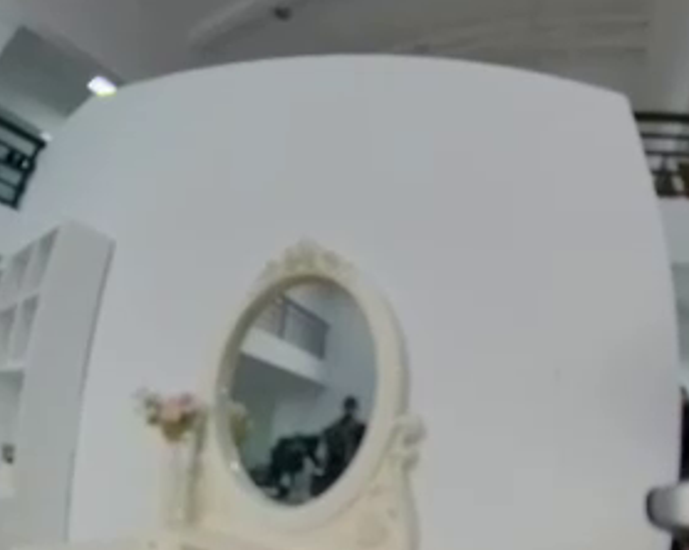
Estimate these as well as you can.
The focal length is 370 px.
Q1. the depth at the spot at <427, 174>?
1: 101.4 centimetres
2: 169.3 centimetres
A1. 1

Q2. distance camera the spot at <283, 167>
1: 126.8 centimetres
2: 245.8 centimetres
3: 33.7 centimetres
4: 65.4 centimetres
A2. 1

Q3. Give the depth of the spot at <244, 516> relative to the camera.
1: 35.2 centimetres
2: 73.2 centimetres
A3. 2

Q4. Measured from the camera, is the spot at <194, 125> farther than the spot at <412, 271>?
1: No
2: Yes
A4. 2

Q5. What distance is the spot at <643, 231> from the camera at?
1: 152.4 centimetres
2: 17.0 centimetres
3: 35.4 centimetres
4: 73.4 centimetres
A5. 4

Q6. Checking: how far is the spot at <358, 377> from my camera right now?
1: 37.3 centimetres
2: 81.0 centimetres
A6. 2

